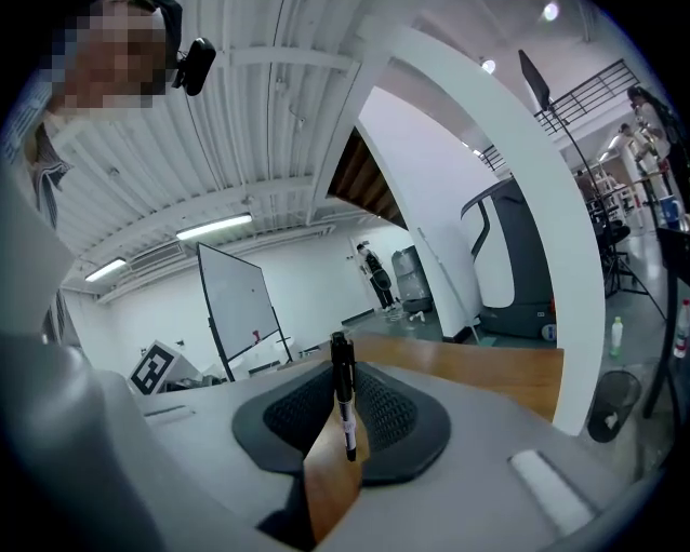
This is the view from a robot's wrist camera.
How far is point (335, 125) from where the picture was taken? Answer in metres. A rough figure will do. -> About 1.4 metres.
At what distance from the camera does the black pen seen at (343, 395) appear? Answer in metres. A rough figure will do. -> About 0.1 metres.
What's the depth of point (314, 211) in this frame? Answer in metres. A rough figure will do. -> About 2.9 metres.
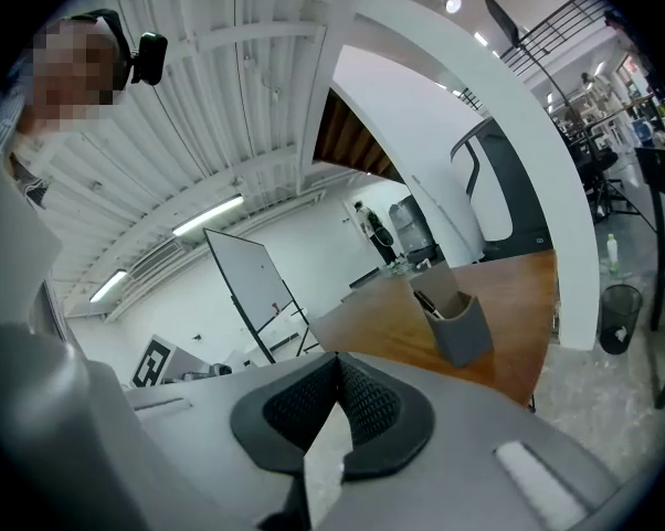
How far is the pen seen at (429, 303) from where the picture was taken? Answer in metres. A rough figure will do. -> About 0.3 metres.
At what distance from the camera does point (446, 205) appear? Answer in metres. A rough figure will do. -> About 1.2 metres.
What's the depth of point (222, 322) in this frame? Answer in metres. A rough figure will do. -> About 3.1 metres.
